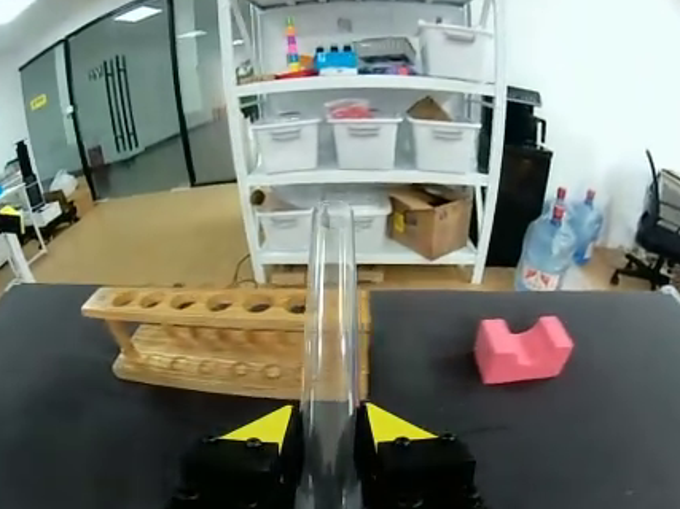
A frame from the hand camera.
(1) the surface at (x=269, y=143) further from lens than the surface at (x=508, y=361)
Solution: Yep.
(2) How far do you reckon the surface at (x=169, y=108) is from the surface at (x=508, y=361)? Round it.
Solution: Approx. 12 feet.
(3) In three-dimensional space, how far apart are the surface at (x=599, y=373) and the surface at (x=115, y=142)? Round it.
Solution: Approx. 14 feet.
(4) From the camera, how far is the surface at (x=265, y=8)? Round it.
Solution: Approx. 5 feet.
(5) Does the surface at (x=115, y=142) lie farther from the camera than the surface at (x=289, y=387)?
Solution: Yep.
